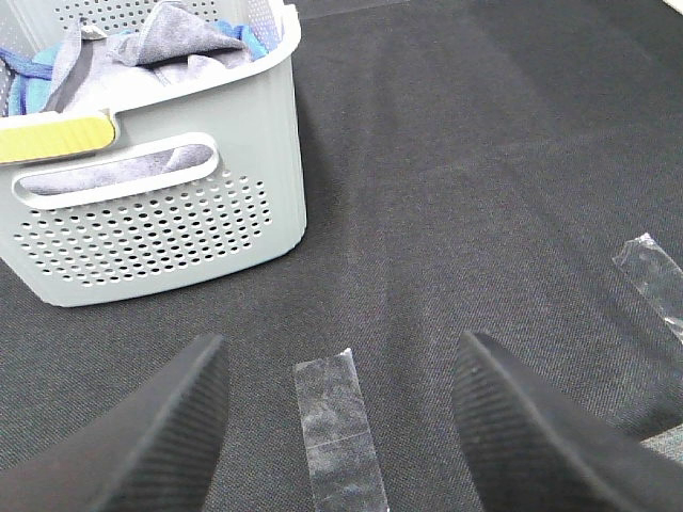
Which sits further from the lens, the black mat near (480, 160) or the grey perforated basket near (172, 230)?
the black mat
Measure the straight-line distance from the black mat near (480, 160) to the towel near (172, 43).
31.3 cm
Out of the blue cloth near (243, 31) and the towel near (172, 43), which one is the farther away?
the blue cloth
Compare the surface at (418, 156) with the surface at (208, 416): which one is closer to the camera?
the surface at (208, 416)
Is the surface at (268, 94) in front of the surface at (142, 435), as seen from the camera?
no
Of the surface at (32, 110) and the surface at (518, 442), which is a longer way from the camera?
the surface at (32, 110)
